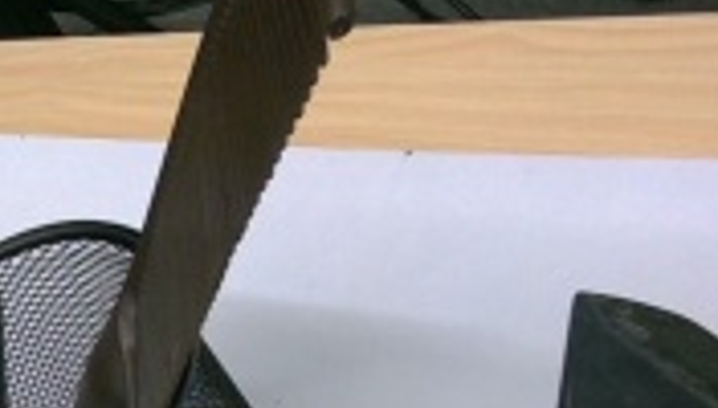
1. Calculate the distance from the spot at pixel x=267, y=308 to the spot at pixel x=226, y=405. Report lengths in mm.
100
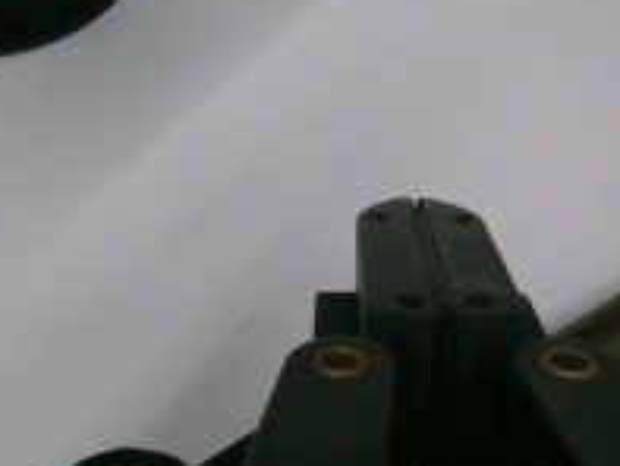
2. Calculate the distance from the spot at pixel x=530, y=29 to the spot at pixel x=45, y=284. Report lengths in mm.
155
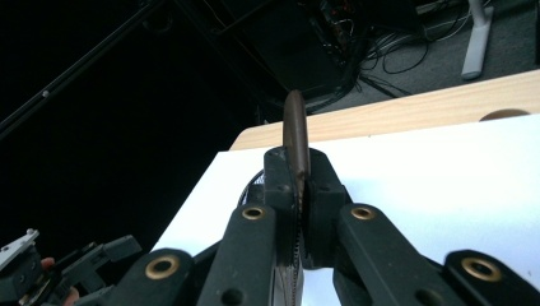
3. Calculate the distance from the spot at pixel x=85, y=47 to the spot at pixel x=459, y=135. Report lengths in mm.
1307
